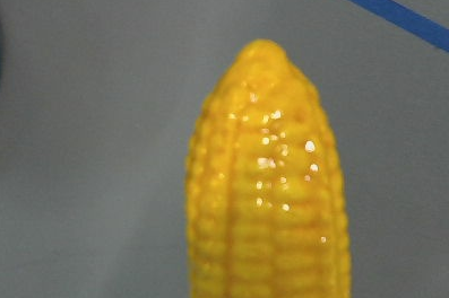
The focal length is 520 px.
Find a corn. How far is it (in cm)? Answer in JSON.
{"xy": [267, 236], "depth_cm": 12.1}
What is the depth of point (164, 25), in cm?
30.6
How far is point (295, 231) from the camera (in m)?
0.12
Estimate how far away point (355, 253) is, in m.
0.28
